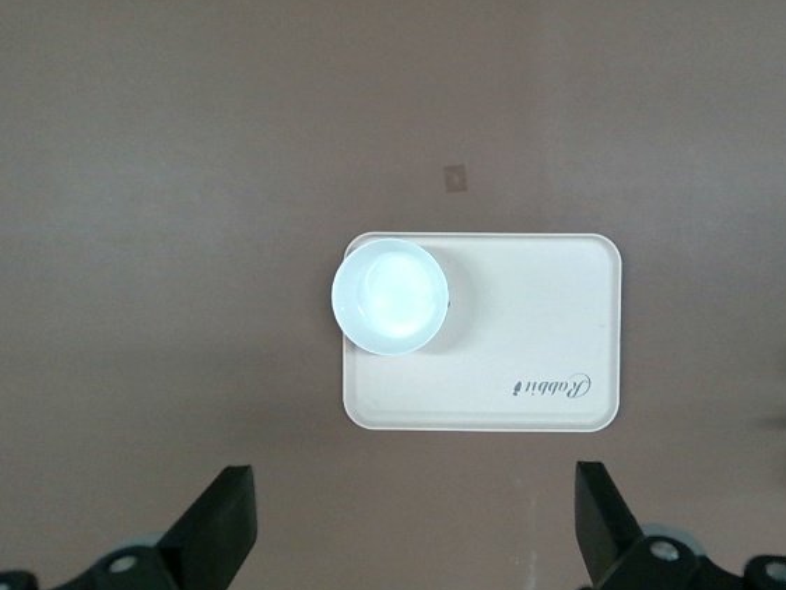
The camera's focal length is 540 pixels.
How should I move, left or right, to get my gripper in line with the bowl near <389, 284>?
Left
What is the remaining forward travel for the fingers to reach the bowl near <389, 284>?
42.6 cm
